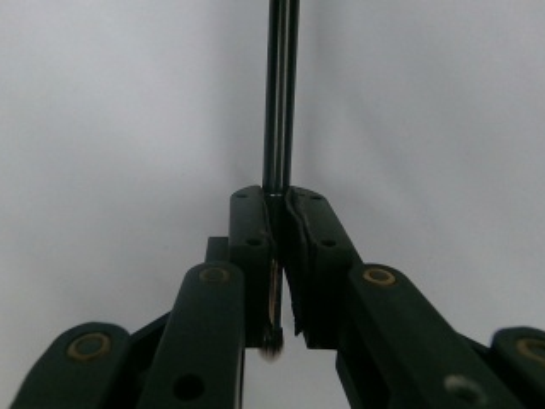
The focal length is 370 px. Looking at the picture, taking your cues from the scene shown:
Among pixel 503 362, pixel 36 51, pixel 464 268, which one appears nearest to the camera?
pixel 503 362

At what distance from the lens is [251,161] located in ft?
0.405

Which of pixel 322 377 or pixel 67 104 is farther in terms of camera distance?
pixel 322 377

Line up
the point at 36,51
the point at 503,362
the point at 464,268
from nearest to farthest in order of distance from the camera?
1. the point at 503,362
2. the point at 36,51
3. the point at 464,268

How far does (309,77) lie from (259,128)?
0.074 ft

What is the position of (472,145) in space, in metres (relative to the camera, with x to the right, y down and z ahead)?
(0.066, -0.020, 0.128)

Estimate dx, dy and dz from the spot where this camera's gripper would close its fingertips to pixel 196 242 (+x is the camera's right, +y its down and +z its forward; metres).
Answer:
(-0.026, 0.005, 0.015)

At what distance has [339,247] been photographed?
76mm

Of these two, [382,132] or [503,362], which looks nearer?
[503,362]

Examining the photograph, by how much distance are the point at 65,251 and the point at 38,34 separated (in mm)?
71

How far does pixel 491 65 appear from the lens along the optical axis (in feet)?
0.406

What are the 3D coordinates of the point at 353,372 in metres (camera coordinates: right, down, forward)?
(0.015, 0.032, 0.071)

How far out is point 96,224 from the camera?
0.123 meters

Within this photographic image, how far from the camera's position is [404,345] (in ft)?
0.180

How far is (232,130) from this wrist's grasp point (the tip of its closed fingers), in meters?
0.036

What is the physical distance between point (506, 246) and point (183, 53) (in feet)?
0.422

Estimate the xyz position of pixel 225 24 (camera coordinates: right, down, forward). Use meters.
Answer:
(-0.015, -0.056, 0.114)

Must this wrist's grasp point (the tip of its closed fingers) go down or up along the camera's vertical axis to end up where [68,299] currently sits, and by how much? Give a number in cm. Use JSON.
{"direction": "down", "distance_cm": 2.6}

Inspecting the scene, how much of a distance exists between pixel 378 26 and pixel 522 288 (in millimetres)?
105

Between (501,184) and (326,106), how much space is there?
66 millimetres

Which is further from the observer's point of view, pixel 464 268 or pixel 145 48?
pixel 464 268

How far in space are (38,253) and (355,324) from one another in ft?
0.366

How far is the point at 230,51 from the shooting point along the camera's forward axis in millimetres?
116

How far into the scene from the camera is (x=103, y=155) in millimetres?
119

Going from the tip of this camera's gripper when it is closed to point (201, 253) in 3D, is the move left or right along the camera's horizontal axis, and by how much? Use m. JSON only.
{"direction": "left", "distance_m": 0.025}

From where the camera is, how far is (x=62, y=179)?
0.392 ft

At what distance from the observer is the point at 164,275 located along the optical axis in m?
0.129
